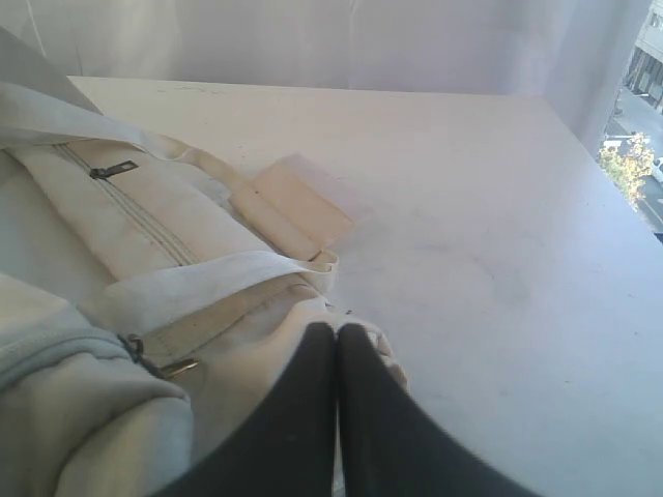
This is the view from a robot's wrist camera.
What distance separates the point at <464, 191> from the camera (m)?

Measured from the camera, the point at <464, 191> is 0.486 meters away.

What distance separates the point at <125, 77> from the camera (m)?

Measured from the camera, the point at <125, 77> is 0.750 meters away.

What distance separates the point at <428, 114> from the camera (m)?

Measured from the camera, the point at <428, 114> is 0.631 meters away.

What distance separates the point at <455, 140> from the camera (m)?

Measured from the camera, the point at <455, 140> is 0.574 meters away.

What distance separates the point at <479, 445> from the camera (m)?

Measured from the camera, the point at <479, 445> is 0.273 meters away.

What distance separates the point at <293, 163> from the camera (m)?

Measured from the camera, the point at <293, 163> is 0.473 meters away.

